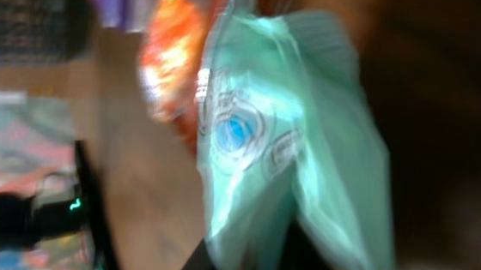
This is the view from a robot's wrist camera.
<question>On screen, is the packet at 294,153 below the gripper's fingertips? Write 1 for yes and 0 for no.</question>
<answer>0</answer>
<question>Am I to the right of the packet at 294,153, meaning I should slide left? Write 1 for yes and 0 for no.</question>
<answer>0</answer>
